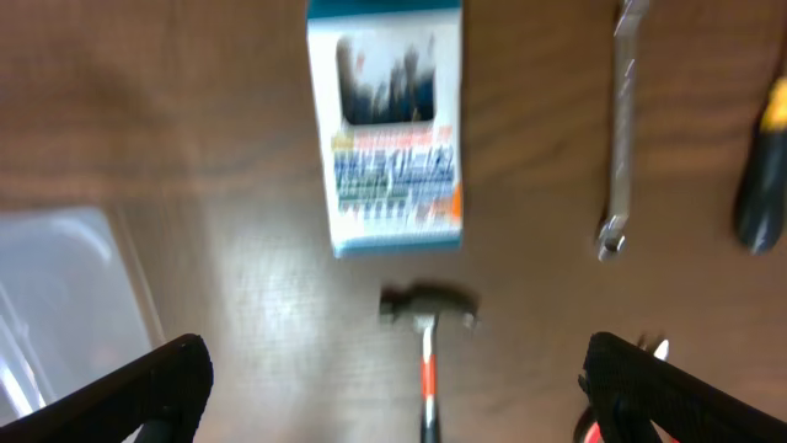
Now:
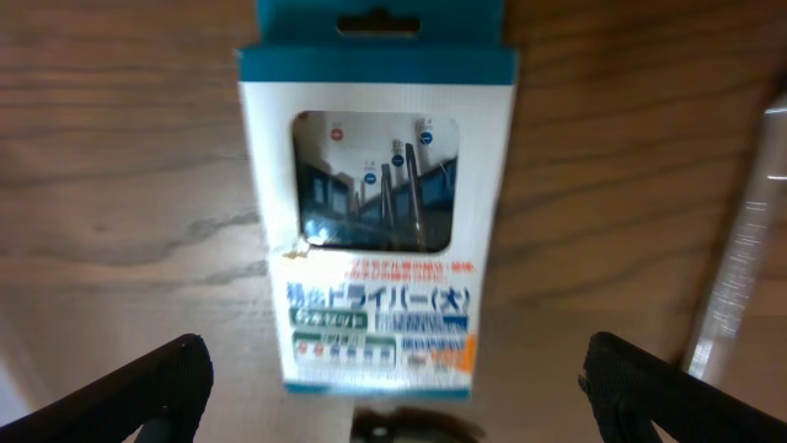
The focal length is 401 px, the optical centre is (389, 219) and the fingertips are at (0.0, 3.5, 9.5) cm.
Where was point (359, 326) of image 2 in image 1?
[383, 185]
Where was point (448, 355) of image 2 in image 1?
[443, 201]
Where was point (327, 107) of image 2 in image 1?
[357, 32]
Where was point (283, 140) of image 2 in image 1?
[332, 56]
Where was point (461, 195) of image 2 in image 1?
[438, 80]
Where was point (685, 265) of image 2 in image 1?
[592, 138]
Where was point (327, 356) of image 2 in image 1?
[362, 212]
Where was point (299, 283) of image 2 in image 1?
[342, 153]
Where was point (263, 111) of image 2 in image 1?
[319, 38]
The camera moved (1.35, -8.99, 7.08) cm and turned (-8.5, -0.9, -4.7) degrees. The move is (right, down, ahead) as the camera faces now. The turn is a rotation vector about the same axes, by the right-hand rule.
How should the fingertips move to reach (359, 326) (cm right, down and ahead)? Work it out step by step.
Same point in image 1: (383, 185)
Lens distortion: small
With the camera's turn undone = (383, 185) rotated by (8.5, 0.9, 4.7) degrees = (395, 124)
Disparity in y = 124 - 326 = -202 px
Pixels from centre = 124 - 219 = -95 px
Depth = (focal length × move down - pixels from centre × move ahead) / disparity = (401 × (-8.99) - (-95) × 7.08) / (-202) = (-3604.99 - (-672.6)) / (-202) = -2932.39 / (-202) = 14.5 cm
Right of the camera = (x - centre x) × depth / focal length = (359 - 389) × 14.5 / 401 = -1.1 cm
Down from the camera = (y - centre y) × depth / focal length = (326 - 219) × 14.5 / 401 = 3.9 cm
Offset = (right, down, depth) - fingertips = (-1.1, 3.9, 14.5) - (0.0, 3.5, 9.5) = (-1.1, 0.4, 5.0) cm
Would the fingertips close on that exact spot? no
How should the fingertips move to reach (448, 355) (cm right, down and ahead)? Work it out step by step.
Same point in image 1: (443, 201)
Lens distortion: small
With the camera's turn undone = (443, 201) rotated by (8.5, 0.9, 4.7) degrees = (454, 145)
Disparity in y = 145 - 355 = -210 px
Pixels from centre = 145 - 219 = -74 px
Depth = (focal length × move down - pixels from centre × move ahead) / disparity = (401 × (-8.99) - (-74) × 7.08) / (-210) = (-3604.99 - (-523.92)) / (-210) = -3081.07 / (-210) = 14.7 cm
Right of the camera = (x - centre x) × depth / focal length = (448 - 389) × 14.7 / 401 = 2.2 cm
Down from the camera = (y - centre y) × depth / focal length = (355 - 219) × 14.7 / 401 = 5.0 cm
Offset = (right, down, depth) - fingertips = (2.2, 5.0, 14.7) - (0.0, 3.5, 9.5) = (2.2, 1.5, 5.2) cm
Would the fingertips close on that exact spot? no
